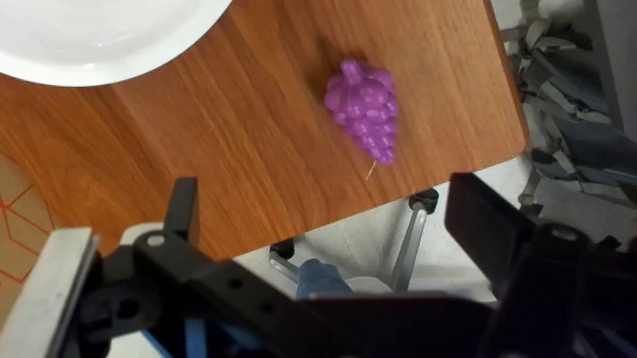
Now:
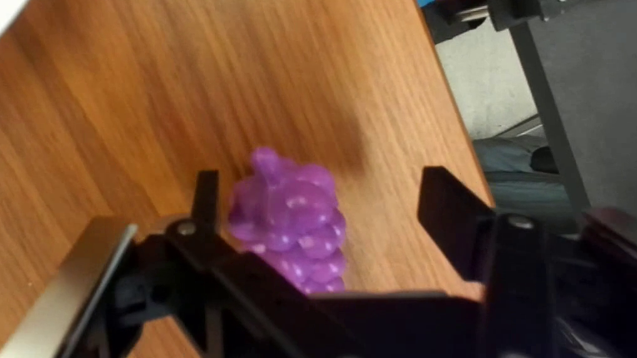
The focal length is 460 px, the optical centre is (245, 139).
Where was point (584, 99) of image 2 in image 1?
[623, 6]
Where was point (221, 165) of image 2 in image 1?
[322, 64]
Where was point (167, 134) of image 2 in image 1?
[289, 45]
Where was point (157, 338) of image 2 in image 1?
[281, 164]
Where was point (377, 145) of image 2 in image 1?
[428, 51]
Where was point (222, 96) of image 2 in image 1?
[325, 20]
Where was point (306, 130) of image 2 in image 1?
[379, 42]
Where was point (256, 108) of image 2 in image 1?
[347, 28]
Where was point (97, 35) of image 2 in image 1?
out of view
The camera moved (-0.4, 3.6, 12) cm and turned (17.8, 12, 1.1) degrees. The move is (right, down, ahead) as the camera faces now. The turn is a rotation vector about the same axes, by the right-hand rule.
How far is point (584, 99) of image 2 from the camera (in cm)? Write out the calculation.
Same point in image 1: (623, 6)
Lens distortion: small
With the camera's turn undone = (623, 6) rotated by (-17.8, -12, -1.1) degrees = (472, 155)
Shift in x = 472 - 584 = -112 px
Pixels from centre = 472 - 245 = 227 px
Depth = (focal length * move right - pixels from centre * move ahead) / shift = (460 * (-0.4) - 227 * 12) / (-112) = (-184 - 2724) / (-112) = -2908 / (-112) = 26.0 cm
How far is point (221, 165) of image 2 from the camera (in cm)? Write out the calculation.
Same point in image 1: (322, 64)
Lens distortion: small
With the camera's turn undone = (322, 64) rotated by (-17.8, -12, -1.1) degrees = (224, 208)
Shift in y = 208 - 165 = 43 px
Pixels from centre = 208 - 139 = 69 px
Depth = (focal length * move down - pixels from centre * move ahead) / shift = (460 * 3.6 - 69 * 12) / 43 = (1656 - 828) / 43 = 828 / 43 = 19.3 cm
